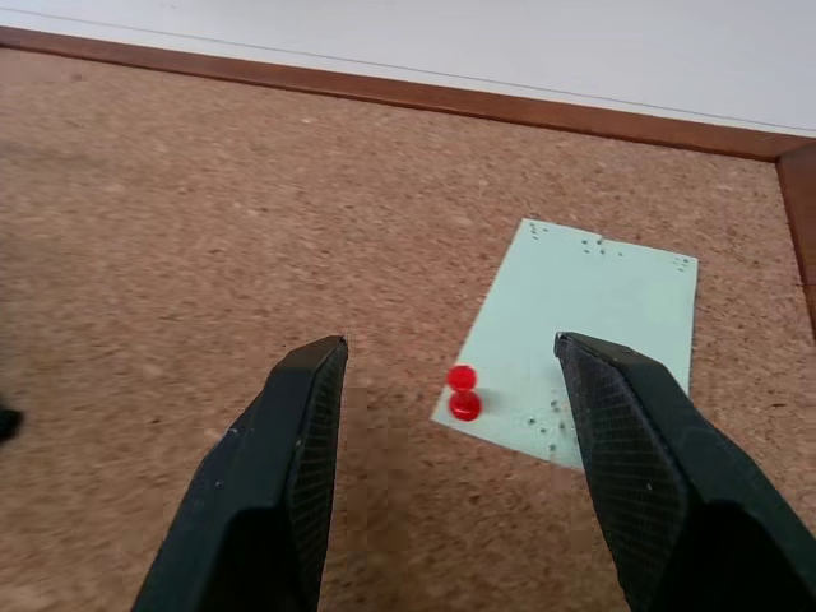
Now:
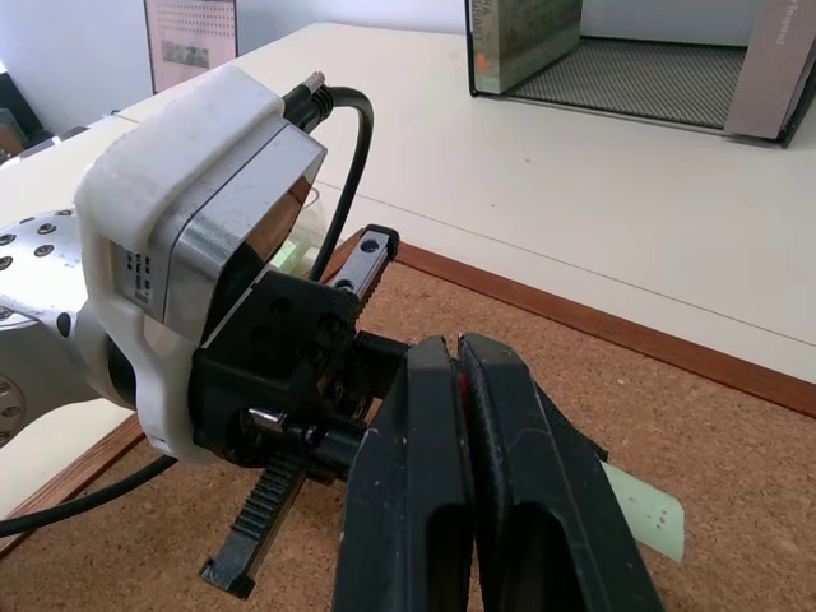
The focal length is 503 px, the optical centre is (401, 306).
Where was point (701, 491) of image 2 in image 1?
[379, 194]
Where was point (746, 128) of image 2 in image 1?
out of view
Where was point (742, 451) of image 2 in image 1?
[426, 156]
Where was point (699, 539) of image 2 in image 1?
[370, 234]
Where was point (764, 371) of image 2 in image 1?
[455, 91]
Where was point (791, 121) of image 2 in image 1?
out of view
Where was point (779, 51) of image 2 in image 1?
out of view
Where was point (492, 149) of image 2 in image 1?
out of view
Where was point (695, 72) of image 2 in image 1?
out of view
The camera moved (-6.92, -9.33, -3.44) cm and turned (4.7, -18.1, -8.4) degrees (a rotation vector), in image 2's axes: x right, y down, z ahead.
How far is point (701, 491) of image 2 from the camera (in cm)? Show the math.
Match in image 1: (379, 194)
Lens distortion: small
Without the rotation = (379, 194) rotated by (-4.7, 18.1, 8.4) degrees = (554, 243)
Shift in y = 243 - 491 = -248 px
Pixels from centre = 243 - 306 = -63 px
Depth = (focal length * move down - pixels from centre * move ahead) / shift = (503 * (-9.33) - (-63) * (-3.44)) / (-248) = (-4692.99 - 216.72) / (-248) = -4909.71 / (-248) = 19.8 cm
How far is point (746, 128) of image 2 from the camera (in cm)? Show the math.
Match in image 1: out of view, so can't triangulate
Depth: about 39.0 cm
